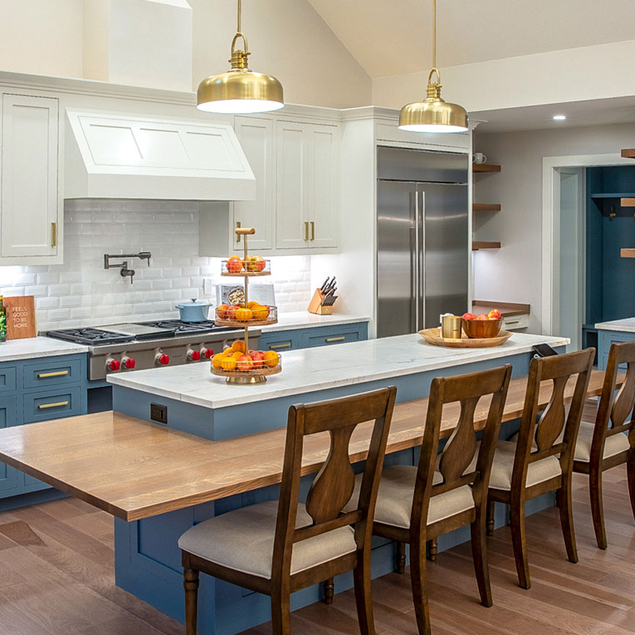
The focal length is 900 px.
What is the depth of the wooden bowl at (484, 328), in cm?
503.5
